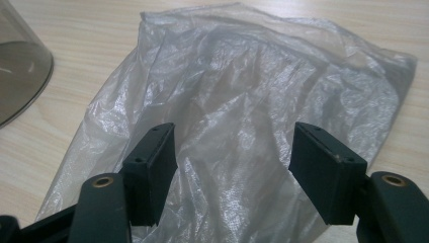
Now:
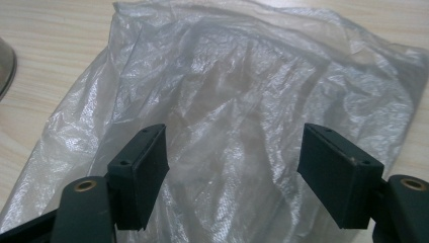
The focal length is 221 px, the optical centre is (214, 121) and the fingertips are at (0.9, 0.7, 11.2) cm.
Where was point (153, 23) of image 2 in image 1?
[174, 30]
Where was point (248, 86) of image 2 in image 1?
[258, 82]
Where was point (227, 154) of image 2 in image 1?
[240, 135]
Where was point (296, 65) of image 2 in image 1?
[299, 65]
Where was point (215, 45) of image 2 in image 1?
[230, 47]
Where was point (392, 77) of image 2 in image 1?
[380, 75]
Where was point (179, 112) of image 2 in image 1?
[199, 102]
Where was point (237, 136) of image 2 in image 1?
[248, 122]
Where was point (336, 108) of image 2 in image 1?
[334, 102]
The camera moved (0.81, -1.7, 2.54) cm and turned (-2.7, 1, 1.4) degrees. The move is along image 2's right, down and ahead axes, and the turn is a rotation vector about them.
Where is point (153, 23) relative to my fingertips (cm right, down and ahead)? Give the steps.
Same point in image 1: (174, 30)
Lens distortion: small
With the camera's turn undone = (174, 30) rotated by (2.7, -1, -1.4) degrees = (167, 18)
Parallax in x = 167 − 153 = 14 px
Pixels from centre = 167 − 214 = -47 px
Depth = (focal length × move right − pixels from centre × move ahead) ÷ parallax = (221 × 0.81 − (-47) × 2.54) ÷ 14 = (179.01 − (-119.38)) ÷ 14 = 298.39 ÷ 14 = 21.3 cm
Right of the camera = (x − centre x) × depth ÷ focal length = (153 − 214) × 21.3 ÷ 221 = -5.9 cm
Down from the camera = (y − centre y) × depth ÷ focal length = (23 − 121) × 21.3 ÷ 221 = -9.4 cm
Offset = (right, down, depth) − fingertips = (-5.9, -9.4, 21.3) − (0.9, 0.7, 11.2) = (-6.8, -10.1, 10.1) cm
If I closed now, would that point be between the fingertips? no
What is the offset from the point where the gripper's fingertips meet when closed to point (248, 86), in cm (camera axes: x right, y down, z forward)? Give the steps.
Same point in image 1: (258, 82)
Lens distortion: small
With the camera's turn undone = (258, 82) rotated by (2.7, -1, -1.4) degrees = (253, 70)
Parallax in y = 70 − 86 = -16 px
Pixels from centre = 70 − 121 = -51 px
Depth = (focal length × move down − pixels from centre × move ahead) ÷ parallax = (221 × (-1.7) − (-51) × 2.54) ÷ (-16) = (-375.7 − (-129.54)) ÷ (-16) = -246.16 ÷ (-16) = 15.4 cm
Right of the camera = (x − centre x) × depth ÷ focal length = (248 − 214) × 15.4 ÷ 221 = 2.4 cm
Down from the camera = (y − centre y) × depth ÷ focal length = (86 − 121) × 15.4 ÷ 221 = -2.4 cm
Offset = (right, down, depth) − fingertips = (2.4, -2.4, 15.4) − (0.9, 0.7, 11.2) = (1.5, -3.1, 4.2) cm
If I closed now, would that point be between the fingertips? no
